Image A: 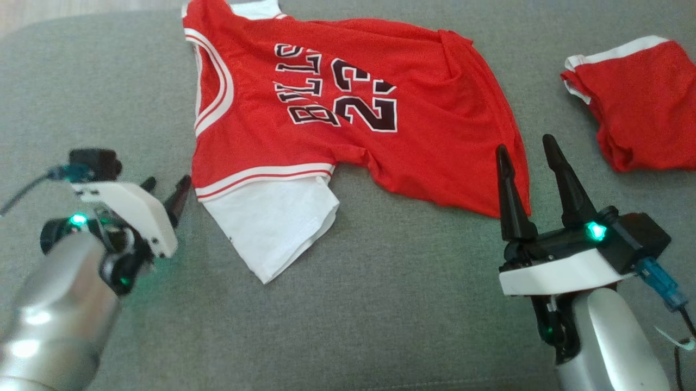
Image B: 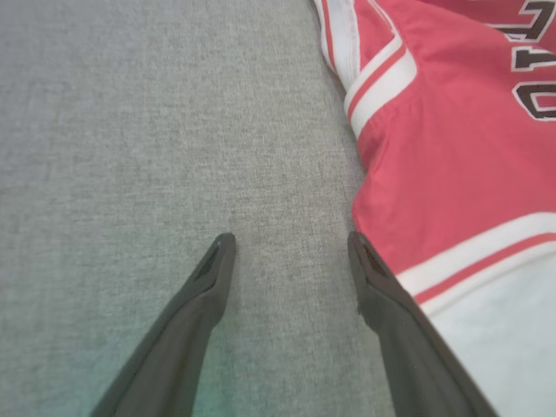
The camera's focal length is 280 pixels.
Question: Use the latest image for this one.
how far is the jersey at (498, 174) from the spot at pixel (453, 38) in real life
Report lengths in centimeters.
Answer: Approx. 8.1cm.

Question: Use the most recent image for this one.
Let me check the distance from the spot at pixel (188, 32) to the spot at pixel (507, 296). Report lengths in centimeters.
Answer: Approx. 19.6cm.

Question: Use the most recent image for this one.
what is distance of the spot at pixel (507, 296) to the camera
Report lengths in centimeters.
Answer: Approx. 10.3cm.

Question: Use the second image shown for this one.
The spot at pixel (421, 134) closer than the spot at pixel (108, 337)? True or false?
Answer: False.

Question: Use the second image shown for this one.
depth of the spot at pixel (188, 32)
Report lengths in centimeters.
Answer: Approx. 15.6cm.

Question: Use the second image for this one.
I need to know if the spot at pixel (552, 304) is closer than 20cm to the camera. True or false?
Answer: True.

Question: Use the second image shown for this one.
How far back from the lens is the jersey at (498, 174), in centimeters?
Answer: Approx. 12.1cm.

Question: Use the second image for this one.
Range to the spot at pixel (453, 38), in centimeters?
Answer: Approx. 14.9cm.

